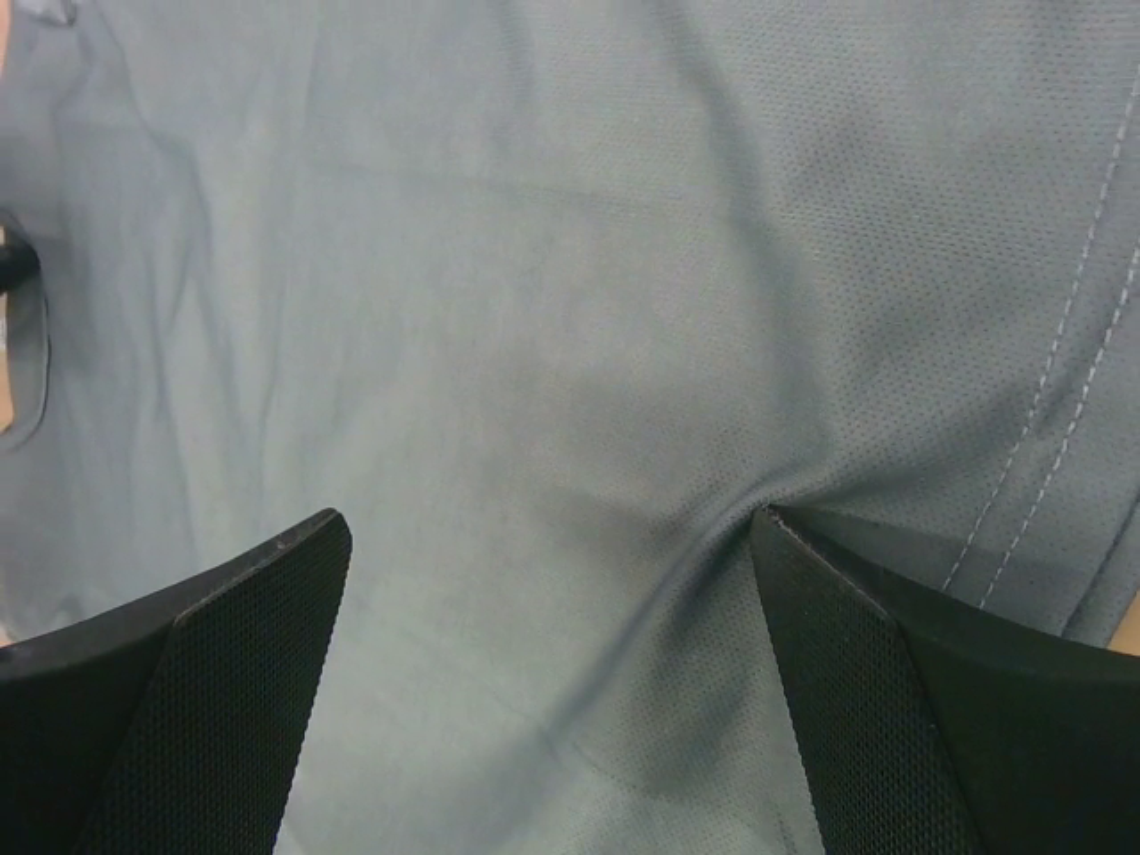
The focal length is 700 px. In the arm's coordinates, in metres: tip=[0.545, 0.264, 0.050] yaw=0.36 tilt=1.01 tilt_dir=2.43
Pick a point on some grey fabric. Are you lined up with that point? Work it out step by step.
Grey fabric: pixel (544, 285)
Spot straight below the gripper: (616, 508)
Offset right in the picture ≈ -0.021 m
Offset up in the picture ≈ 0.056 m
Picture right, in the arm's axes = (cos(yaw), sin(yaw)) = (cos(0.36), sin(0.36)) = (0.936, 0.352)
Picture up, in the arm's axes = (-sin(yaw), cos(yaw)) = (-0.352, 0.936)
Move = offset right × picture right + offset up × picture up = -0.021 × (0.936, 0.352) + 0.056 × (-0.352, 0.936) = (-0.039, 0.045) m
Target = tip + move = (0.545, 0.264) + (-0.039, 0.045) = (0.506, 0.309) m
Length of the move = √((-0.039)² + 0.045²) = 0.060 m
Lined up (within 0.02 m)? 0.060 ≥ 0.02, so no
